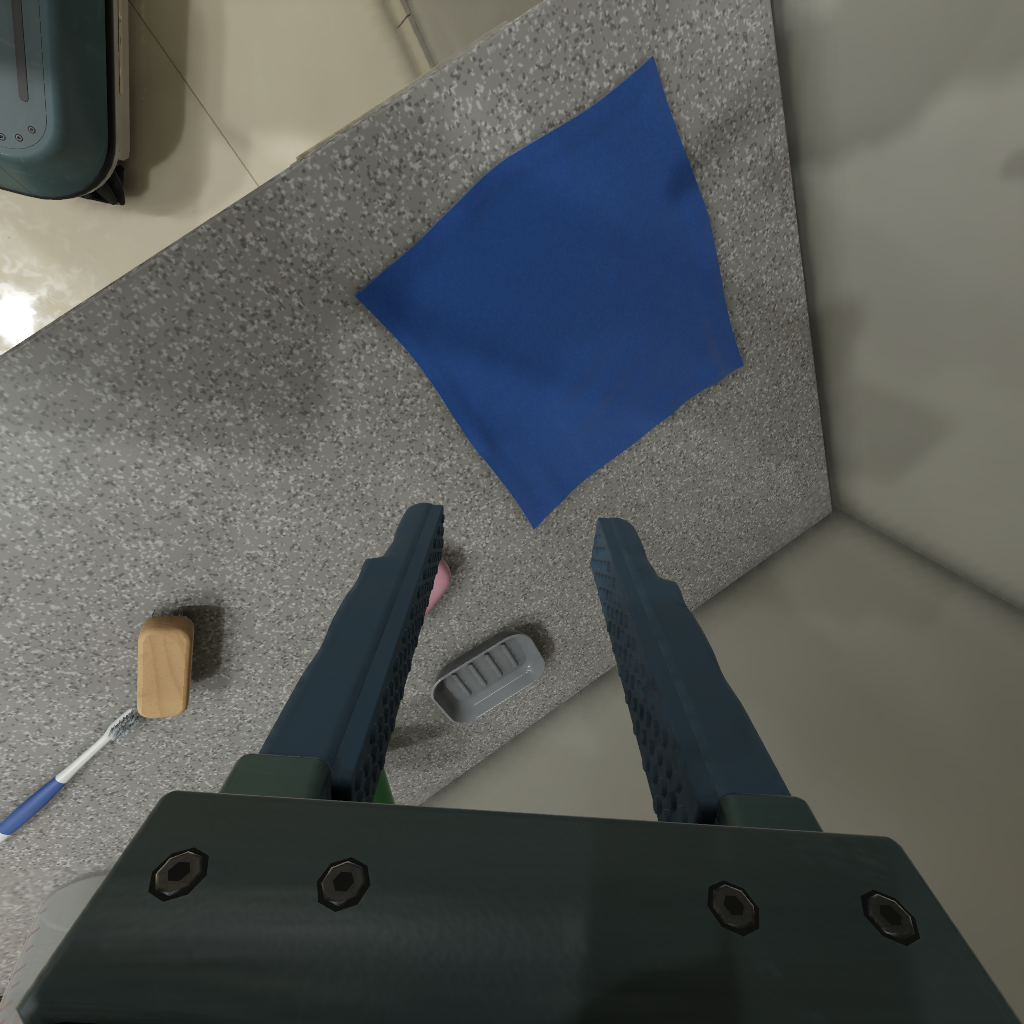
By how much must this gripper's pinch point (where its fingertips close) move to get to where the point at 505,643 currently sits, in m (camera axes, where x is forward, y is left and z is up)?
(0.426, 0.009, -0.139)

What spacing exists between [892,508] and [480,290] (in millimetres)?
538

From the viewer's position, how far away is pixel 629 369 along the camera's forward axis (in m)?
0.48

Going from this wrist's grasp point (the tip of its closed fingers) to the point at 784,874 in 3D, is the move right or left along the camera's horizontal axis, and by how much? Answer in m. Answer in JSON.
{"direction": "right", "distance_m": 0.026}

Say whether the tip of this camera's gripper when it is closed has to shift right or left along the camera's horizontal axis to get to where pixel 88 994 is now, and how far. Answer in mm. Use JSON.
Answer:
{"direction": "left", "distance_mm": 35}

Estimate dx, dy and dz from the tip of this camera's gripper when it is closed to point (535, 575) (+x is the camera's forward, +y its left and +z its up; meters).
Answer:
(0.403, -0.023, -0.060)

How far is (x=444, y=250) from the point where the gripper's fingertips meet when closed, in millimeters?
292

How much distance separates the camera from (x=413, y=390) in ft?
1.40

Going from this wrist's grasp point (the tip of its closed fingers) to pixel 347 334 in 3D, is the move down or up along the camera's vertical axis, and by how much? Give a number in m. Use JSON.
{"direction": "up", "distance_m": 0.136}

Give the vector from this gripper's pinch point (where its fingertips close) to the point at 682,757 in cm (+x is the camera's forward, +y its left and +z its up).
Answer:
(-8.7, -2.4, -3.0)

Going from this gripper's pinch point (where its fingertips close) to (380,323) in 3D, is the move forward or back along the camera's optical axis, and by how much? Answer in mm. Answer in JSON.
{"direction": "forward", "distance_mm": 225}

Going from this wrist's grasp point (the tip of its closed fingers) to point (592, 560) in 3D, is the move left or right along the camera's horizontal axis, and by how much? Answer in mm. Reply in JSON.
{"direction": "right", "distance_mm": 23}

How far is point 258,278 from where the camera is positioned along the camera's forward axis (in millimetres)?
352

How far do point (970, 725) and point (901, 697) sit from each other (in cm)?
5.4

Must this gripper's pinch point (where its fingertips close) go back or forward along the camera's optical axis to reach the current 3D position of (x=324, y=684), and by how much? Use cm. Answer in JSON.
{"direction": "back", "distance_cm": 8.0}

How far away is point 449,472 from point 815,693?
1.495ft

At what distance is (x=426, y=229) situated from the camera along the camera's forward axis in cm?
37.4

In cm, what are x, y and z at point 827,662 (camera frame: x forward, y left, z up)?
(59.0, -34.7, -16.6)

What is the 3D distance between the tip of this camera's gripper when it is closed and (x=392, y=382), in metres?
0.29

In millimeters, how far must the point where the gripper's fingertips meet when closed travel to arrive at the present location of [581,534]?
405
